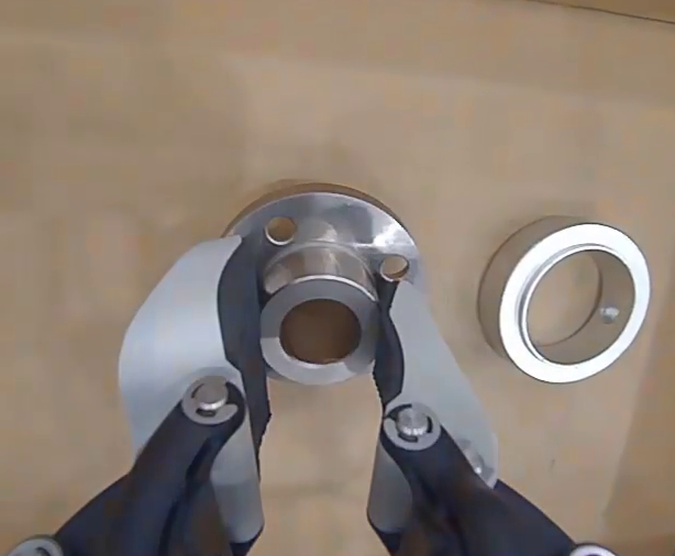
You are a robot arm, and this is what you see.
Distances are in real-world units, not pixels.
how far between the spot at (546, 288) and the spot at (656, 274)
4.0 centimetres
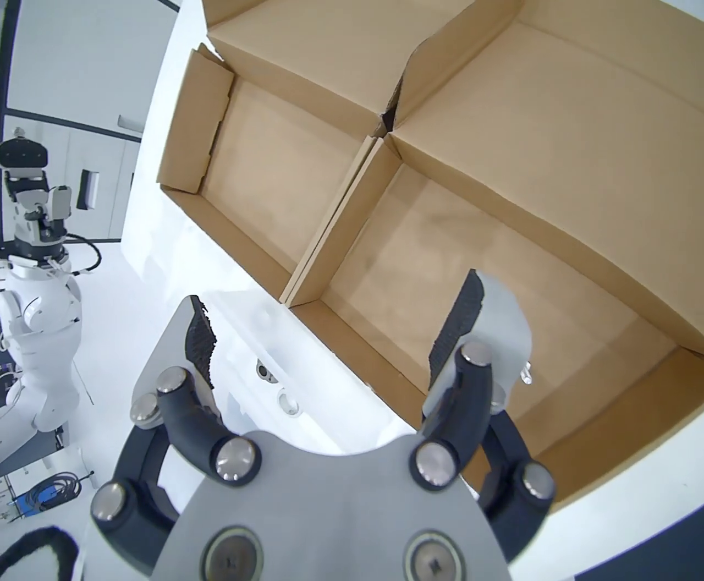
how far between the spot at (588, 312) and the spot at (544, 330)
3.9 centimetres
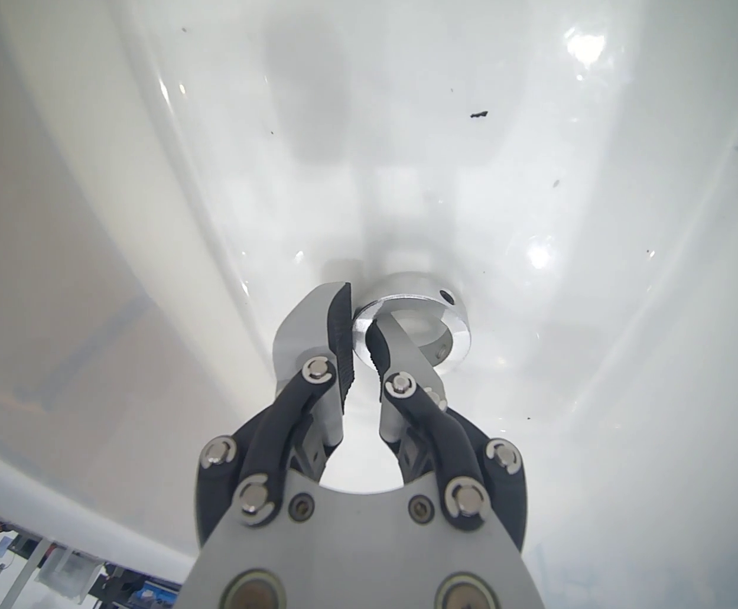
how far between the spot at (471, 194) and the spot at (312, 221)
5.5 centimetres
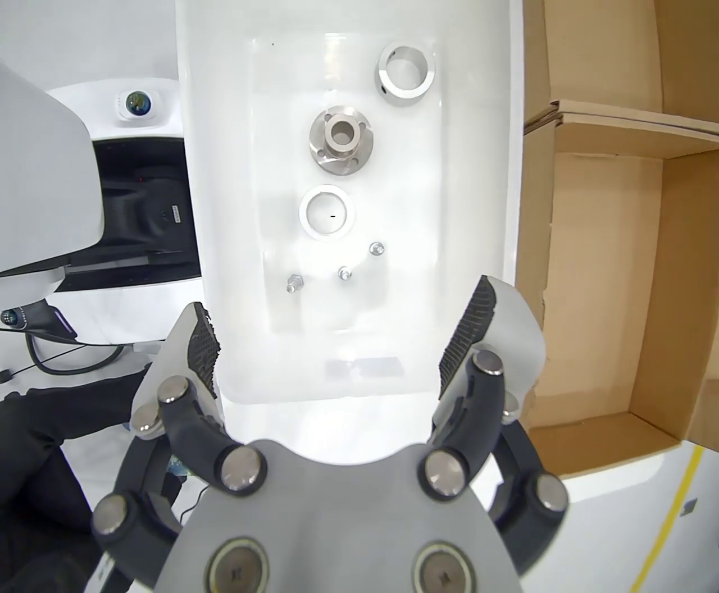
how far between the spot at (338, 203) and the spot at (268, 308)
12.0 centimetres
